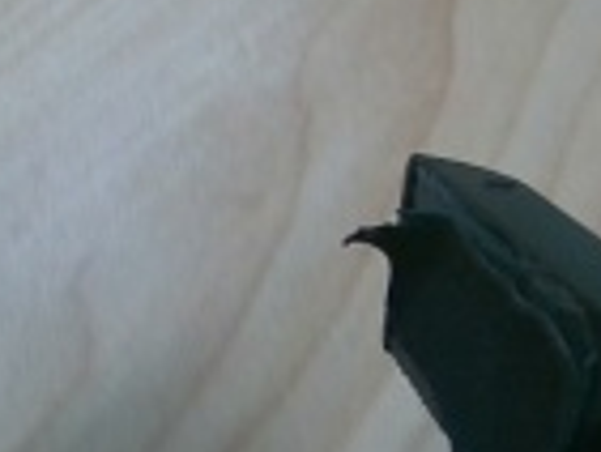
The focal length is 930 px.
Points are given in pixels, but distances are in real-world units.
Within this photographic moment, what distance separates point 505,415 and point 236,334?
0.057m

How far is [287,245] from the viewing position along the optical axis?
14.8 centimetres

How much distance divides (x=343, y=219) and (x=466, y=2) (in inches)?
1.97

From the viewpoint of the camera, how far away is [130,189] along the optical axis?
148 millimetres

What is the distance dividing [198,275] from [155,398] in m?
0.021

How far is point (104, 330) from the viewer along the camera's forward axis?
13.7 centimetres

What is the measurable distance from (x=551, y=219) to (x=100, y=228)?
0.073 metres

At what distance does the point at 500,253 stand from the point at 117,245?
0.229ft

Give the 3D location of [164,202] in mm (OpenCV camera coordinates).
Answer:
(-22, -4, 148)

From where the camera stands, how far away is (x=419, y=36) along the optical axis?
170mm

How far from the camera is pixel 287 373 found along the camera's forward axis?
139 mm

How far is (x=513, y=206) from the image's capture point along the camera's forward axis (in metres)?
0.098

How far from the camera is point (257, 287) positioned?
0.473ft

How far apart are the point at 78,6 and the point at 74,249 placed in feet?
0.157

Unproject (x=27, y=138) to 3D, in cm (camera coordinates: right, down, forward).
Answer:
(-4.5, -1.5, 14.9)

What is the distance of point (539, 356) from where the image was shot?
8.4 centimetres

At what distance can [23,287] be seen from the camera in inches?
5.42

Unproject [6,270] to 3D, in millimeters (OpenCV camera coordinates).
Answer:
(-46, 7, 138)
